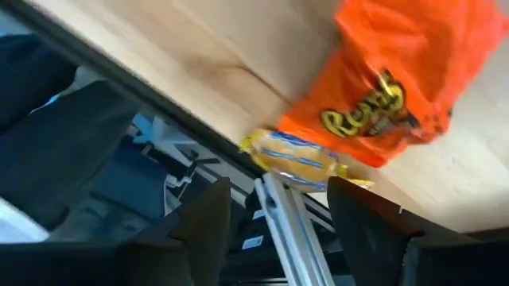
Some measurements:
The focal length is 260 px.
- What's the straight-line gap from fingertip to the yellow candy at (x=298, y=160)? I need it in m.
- Something like 0.029 m.
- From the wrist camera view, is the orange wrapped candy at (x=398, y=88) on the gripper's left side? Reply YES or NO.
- NO
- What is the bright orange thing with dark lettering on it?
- It looks like a plastic wrapper or packet, perhaps from a snack or candy.
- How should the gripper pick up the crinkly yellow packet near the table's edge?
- Pinch it gently and lift it straight up, so it doesn't get pushed off the edge.
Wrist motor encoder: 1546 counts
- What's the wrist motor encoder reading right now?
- 1546 counts
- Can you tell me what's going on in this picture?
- Dark gripper fingers are reaching toward a shiny orange packet and a smaller yellow one on a light wooden surface, with dark, blurry items beyond its edge.
